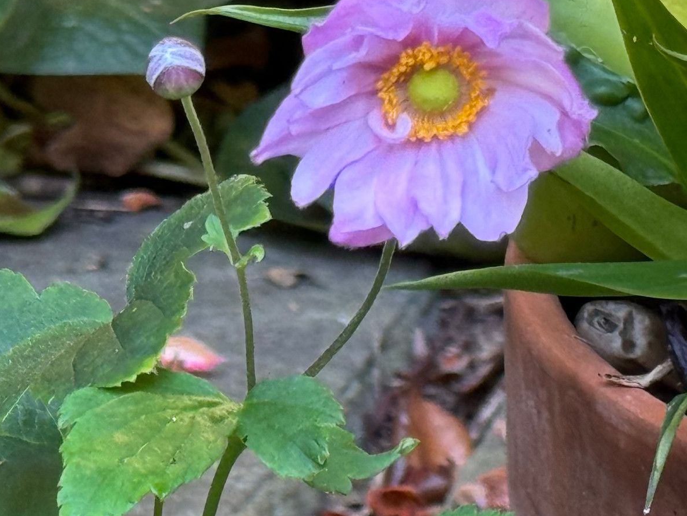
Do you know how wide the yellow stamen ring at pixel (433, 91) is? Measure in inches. ~0.9 inches
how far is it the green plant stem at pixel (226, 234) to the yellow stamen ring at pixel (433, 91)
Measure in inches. ~2.0 inches
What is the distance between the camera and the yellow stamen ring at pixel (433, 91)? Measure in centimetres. ~35.0 centimetres
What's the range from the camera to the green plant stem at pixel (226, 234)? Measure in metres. ~0.350 metres
